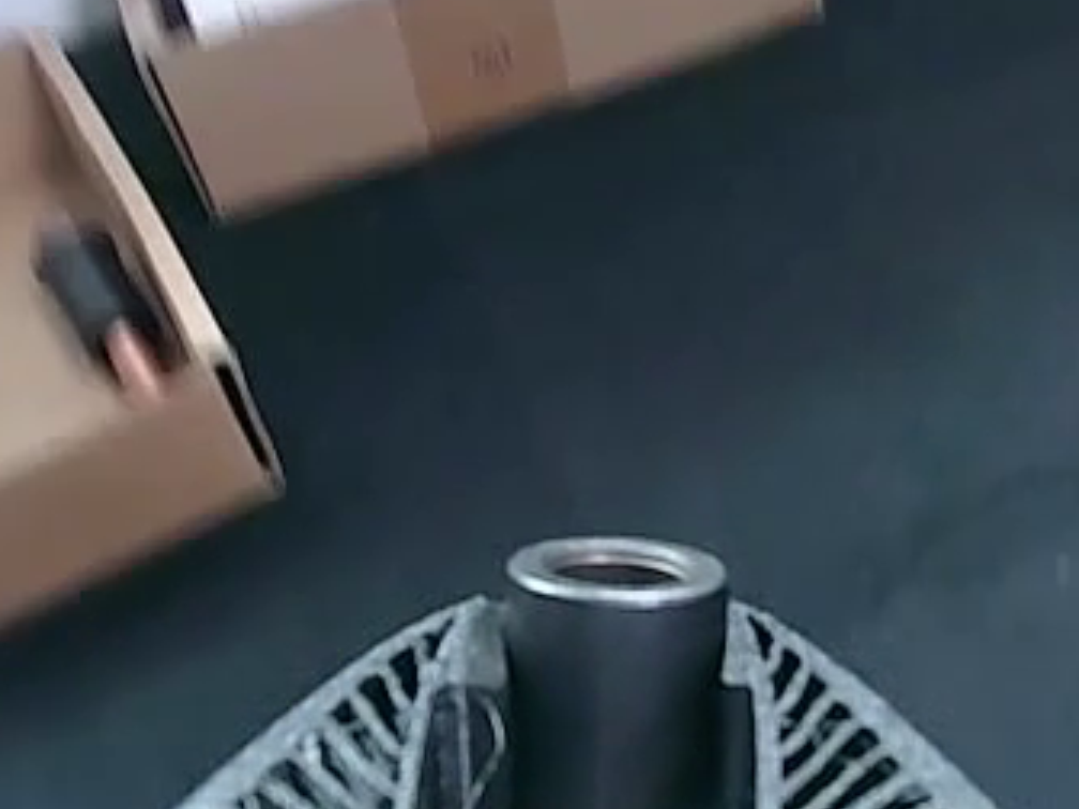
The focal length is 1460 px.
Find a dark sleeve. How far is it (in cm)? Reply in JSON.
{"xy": [611, 791], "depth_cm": 12.4}
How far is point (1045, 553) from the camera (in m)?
0.29
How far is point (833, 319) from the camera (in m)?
0.35
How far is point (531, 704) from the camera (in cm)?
12.6
